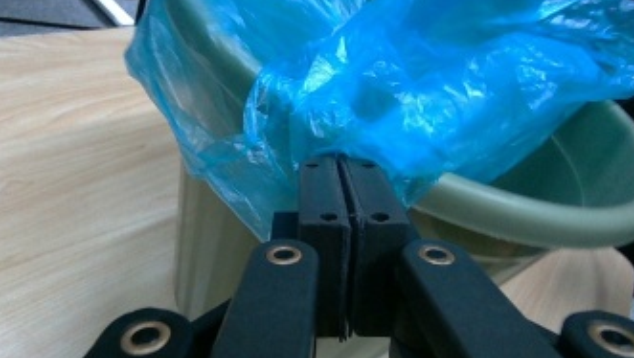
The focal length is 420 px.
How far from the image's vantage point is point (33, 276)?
243 millimetres

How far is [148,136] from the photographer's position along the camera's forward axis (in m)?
0.363

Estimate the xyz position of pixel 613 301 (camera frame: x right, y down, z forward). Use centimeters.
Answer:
(30.0, 12.4, 43.4)

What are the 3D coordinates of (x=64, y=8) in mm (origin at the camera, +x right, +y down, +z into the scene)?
(-963, -650, 1524)

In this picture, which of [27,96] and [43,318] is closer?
[43,318]

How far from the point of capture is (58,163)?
307 mm

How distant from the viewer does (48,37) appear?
0.414 metres

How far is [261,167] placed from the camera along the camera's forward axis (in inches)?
4.49

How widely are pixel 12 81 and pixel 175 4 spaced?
31.6 centimetres

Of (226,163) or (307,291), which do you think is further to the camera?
(226,163)

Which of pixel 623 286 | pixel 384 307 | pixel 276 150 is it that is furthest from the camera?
pixel 623 286

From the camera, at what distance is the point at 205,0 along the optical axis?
0.131 meters

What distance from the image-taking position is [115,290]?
0.256m

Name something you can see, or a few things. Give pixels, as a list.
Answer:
- green bin (560,200)
- blue bag (428,81)

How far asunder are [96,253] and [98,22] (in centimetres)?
158.4

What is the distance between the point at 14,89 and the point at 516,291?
1.586ft

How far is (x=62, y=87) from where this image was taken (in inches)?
14.49

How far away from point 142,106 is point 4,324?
8.92 inches
